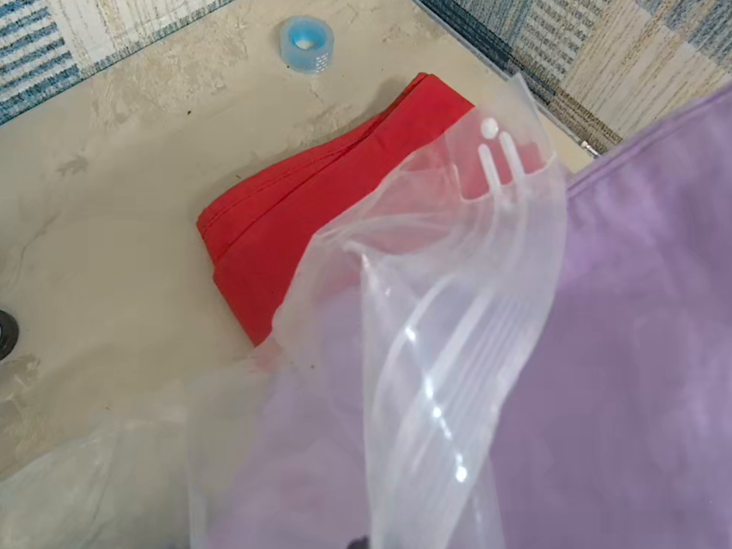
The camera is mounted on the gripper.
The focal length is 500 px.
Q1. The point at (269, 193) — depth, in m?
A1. 0.40 m from the camera.

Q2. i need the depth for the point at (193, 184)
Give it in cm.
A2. Around 43 cm.

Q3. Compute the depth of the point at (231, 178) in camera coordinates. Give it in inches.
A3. Depth: 17 in.

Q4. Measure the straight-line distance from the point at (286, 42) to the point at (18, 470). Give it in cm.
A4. It comes to 39 cm.

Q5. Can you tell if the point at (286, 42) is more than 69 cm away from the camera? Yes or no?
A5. no

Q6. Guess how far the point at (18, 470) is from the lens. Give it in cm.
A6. Somewhere near 33 cm.

